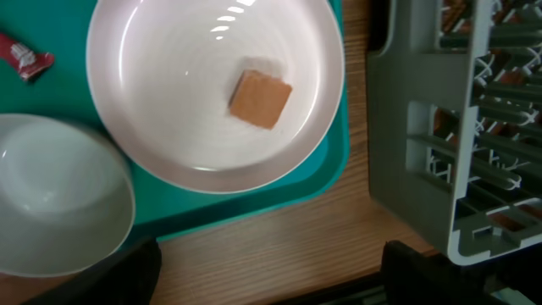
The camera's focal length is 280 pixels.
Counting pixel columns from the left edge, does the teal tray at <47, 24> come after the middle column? No.
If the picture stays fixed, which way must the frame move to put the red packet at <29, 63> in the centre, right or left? Left.
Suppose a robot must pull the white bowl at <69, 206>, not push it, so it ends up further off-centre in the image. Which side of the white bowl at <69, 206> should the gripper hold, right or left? Left.
